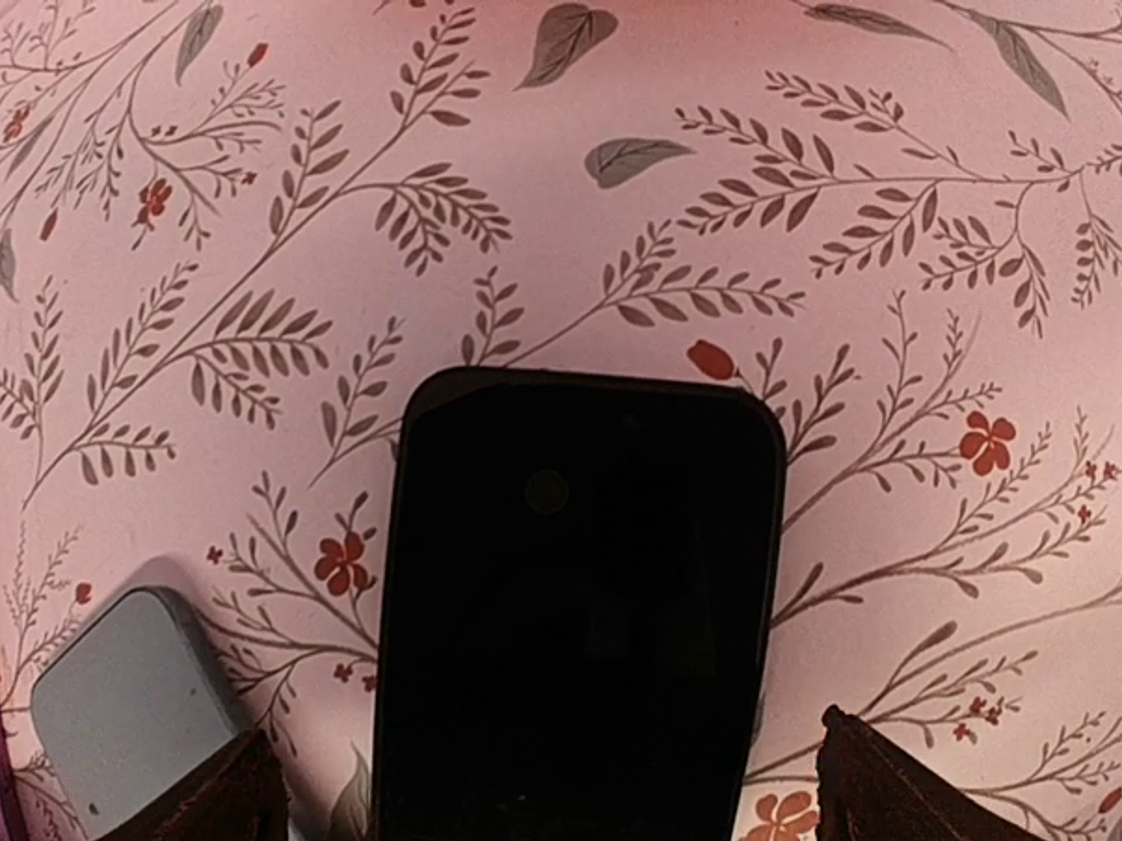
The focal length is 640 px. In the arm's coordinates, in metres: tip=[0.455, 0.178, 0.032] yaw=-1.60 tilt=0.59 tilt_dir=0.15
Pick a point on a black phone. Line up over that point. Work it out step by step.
Black phone: pixel (577, 614)
Where the gripper would land: (560, 738)
Error right in the image ≈ 0.004 m
Error up in the image ≈ 0.024 m
Image right, in the arm's axes = (cos(yaw), sin(yaw)) = (cos(-1.60), sin(-1.60)) = (-0.029, -1.000)
Image up, in the arm's axes = (-sin(yaw), cos(yaw)) = (1.000, -0.029)
Move = error right * image right + error up * image up = 0.004 * (-0.029, -1.000) + 0.024 * (1.000, -0.029) = (0.024, -0.005) m
Goal = tip + move = (0.455, 0.178) + (0.024, -0.005) = (0.479, 0.173) m
Distance to move = sqrt(0.024^2 + (-0.005)^2) = 0.025 m
Lined up before the move (within 0.02 m)? 0.025 >= 0.02, so no
